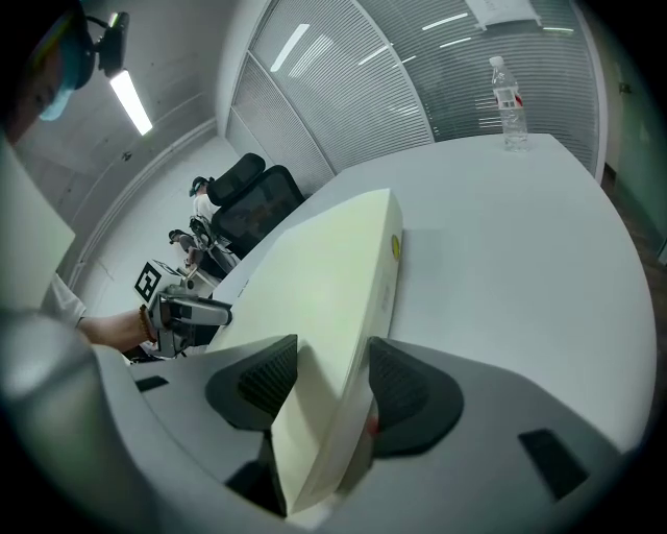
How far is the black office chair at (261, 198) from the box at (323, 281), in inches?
The distance is about 32.2 in.
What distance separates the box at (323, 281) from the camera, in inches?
5.2 in, roughly.
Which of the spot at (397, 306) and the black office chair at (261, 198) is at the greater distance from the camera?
The black office chair at (261, 198).
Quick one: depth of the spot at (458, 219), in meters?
It's 0.188 m away.
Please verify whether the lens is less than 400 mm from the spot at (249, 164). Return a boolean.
False
